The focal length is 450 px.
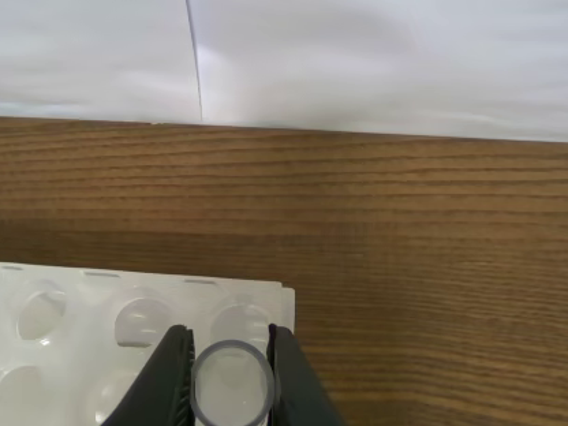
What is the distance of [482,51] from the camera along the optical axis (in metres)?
0.241

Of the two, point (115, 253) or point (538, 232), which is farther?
point (538, 232)

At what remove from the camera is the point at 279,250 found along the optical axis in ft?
0.806

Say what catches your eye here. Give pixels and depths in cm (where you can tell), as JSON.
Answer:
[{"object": "clear test tube", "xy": [230, 391]}, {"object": "rack", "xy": [2, 365], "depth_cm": 12.0}]

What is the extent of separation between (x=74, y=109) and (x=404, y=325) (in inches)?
9.39

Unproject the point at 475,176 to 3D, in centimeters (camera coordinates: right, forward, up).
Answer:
(11.3, 27.9, 2.1)

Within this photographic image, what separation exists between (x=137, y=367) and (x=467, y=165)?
0.233 meters

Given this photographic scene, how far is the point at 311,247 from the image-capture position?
248mm

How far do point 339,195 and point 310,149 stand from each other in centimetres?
3.8

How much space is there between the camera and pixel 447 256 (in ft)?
0.821

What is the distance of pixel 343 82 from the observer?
25.8 cm

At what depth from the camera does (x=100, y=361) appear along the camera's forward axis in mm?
122

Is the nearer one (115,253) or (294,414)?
(294,414)

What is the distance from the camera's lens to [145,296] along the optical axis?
0.130m

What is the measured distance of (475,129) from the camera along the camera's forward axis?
28.9 cm

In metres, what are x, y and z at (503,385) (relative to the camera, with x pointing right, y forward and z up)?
(0.100, 0.217, -0.080)

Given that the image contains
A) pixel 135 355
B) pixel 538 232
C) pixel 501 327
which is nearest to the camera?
pixel 135 355

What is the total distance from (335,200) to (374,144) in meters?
0.051
